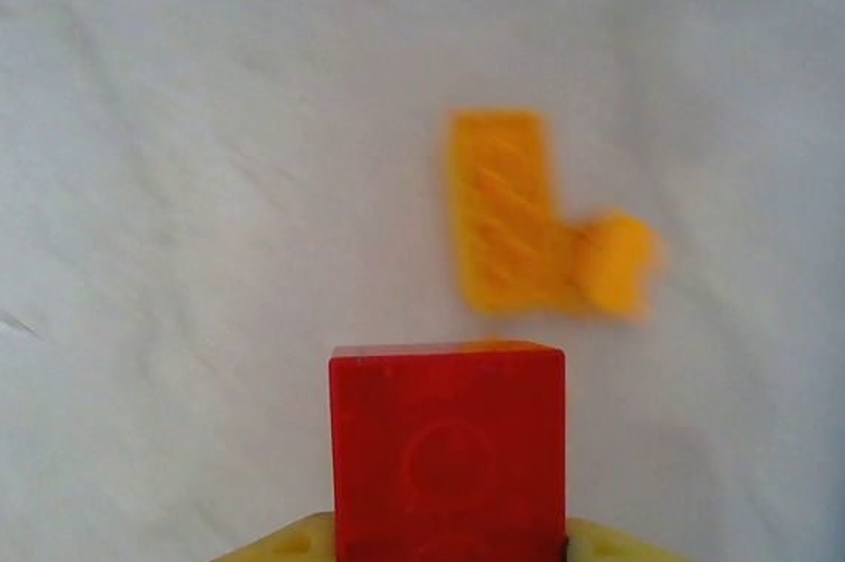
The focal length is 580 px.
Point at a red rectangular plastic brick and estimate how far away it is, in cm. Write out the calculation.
Position in the image: (446, 431)
Edges: (336, 516), (564, 513)
Size in the image = √((564 − 336)² + (516 − 513)²) = 228 px
Physical size ≈ 3.0 cm
Distance = focal length × physical size / size in the image = 580 × 3.0 / 228 = 7.6 cm
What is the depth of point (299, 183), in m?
0.187
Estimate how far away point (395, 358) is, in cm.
7.3
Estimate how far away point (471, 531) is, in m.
0.075
